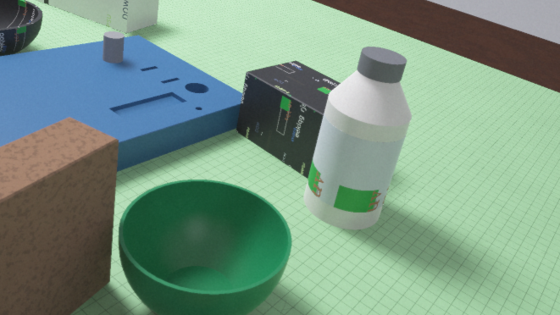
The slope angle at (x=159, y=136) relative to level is 90 deg.
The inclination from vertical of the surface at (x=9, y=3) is 6 deg.
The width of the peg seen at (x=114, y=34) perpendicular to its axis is 1.8 cm.
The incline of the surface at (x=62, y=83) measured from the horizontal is 0 deg.
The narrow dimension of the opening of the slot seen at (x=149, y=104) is 2.0 cm.
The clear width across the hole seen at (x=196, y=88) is 2.1 cm.
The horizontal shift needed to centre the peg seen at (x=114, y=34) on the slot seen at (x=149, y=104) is 9.2 cm.
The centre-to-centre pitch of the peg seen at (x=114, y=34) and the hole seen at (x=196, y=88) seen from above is 8.8 cm.
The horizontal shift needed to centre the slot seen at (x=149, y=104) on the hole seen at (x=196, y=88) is 5.6 cm.
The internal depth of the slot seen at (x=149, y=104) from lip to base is 0.4 cm.
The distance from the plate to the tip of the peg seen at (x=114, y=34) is 2.4 cm.
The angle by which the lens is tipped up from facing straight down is 59 deg.
